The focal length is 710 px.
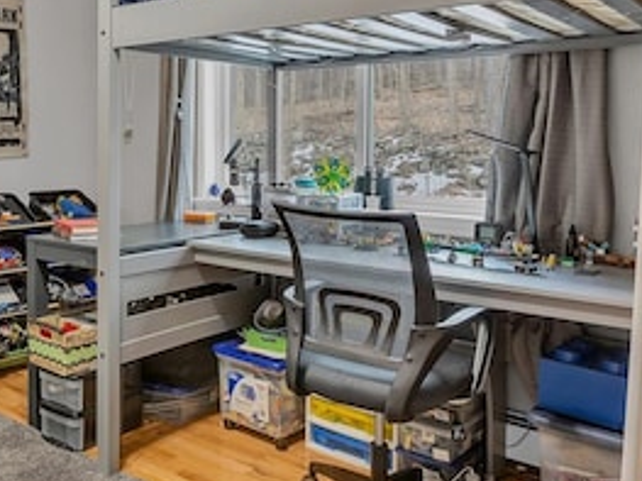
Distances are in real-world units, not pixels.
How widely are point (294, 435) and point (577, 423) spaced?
1.07m

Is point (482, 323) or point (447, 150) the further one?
point (447, 150)

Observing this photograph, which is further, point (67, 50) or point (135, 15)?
point (67, 50)

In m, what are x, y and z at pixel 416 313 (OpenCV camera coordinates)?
(0.24, 0.19, 2.11)

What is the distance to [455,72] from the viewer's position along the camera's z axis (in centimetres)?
320

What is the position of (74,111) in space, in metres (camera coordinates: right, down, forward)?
(-1.52, -0.79, 4.16)

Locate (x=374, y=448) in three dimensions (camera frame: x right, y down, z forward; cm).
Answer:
(14, 63, 242)

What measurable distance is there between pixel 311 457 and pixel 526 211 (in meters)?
1.23

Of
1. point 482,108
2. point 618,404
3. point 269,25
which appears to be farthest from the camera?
point 482,108

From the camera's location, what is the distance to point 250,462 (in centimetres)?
286

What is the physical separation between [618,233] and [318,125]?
1.36 m

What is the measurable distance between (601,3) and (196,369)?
2190 mm

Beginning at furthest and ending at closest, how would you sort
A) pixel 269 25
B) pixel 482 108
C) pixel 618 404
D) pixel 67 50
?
pixel 67 50 → pixel 482 108 → pixel 618 404 → pixel 269 25

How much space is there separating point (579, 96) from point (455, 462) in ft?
4.46

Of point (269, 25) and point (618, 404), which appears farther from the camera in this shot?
point (618, 404)

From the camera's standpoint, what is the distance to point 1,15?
3.63m

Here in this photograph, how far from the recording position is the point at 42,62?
3923 millimetres

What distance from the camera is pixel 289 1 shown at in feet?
6.61

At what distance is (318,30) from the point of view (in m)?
2.58

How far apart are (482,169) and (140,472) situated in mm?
1826

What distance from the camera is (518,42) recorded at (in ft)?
9.31

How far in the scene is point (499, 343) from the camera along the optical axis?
295cm

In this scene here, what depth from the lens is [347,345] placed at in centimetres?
225
